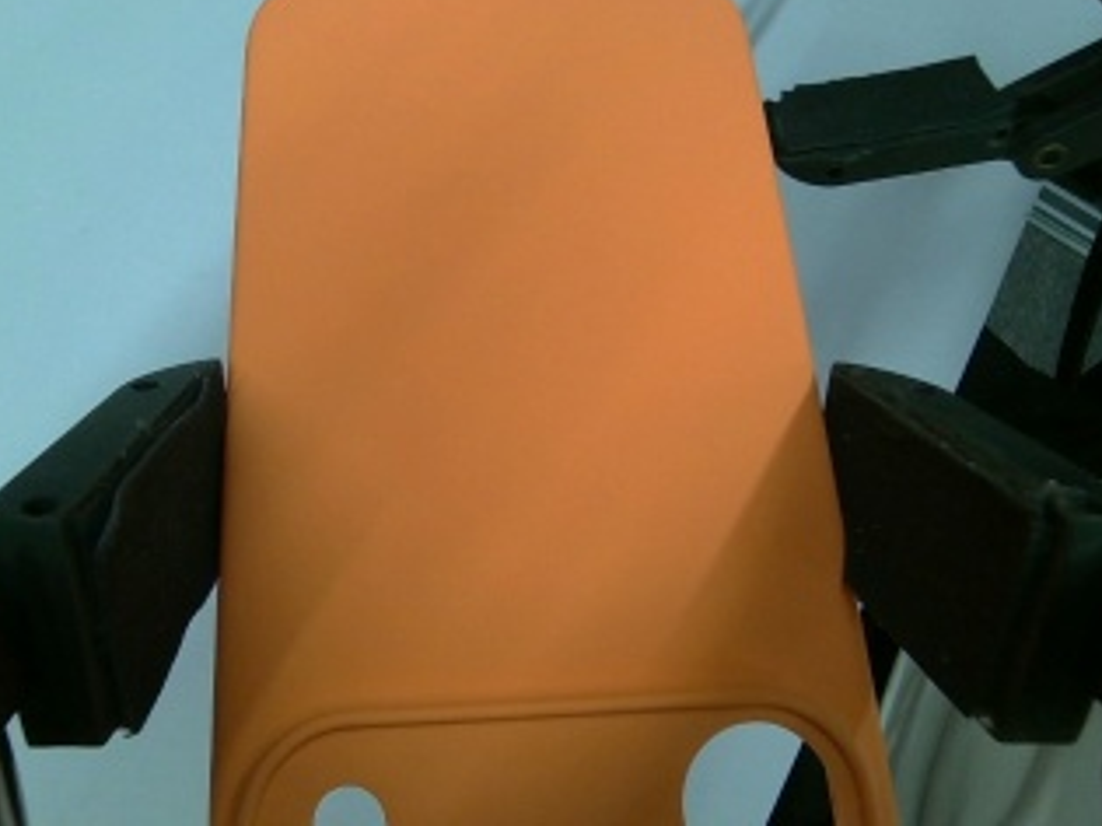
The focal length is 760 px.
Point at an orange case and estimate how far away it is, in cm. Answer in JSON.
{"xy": [533, 593], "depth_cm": 8.6}
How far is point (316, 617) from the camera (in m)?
0.086
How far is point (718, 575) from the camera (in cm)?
8.7
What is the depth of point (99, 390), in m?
0.223
